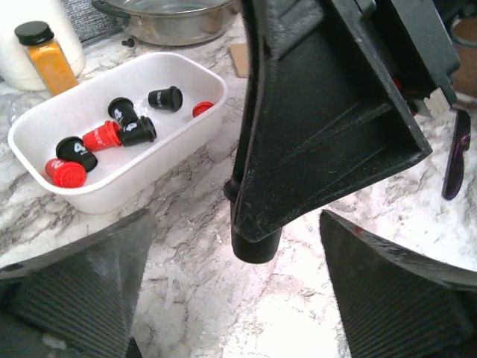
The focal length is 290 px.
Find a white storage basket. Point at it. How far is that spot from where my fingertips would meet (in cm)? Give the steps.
Where the fingertips would meet: pixel (225, 215), depth ≈ 15.0 cm
White storage basket: pixel (112, 190), depth ≈ 30.1 cm
Forward = object depth − fingertip depth = 30.1 − 15.0 = 15.1 cm
Right of the fingertips ≈ -12.3 cm
Down from the fingertips ≈ -0.7 cm
Total distance = √(forward² + right² + down²) = √(15.1² + (-12.3)² + (-0.7)²) = 19.5 cm
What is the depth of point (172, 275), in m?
0.293
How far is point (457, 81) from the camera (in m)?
0.436
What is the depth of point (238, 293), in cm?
28.3
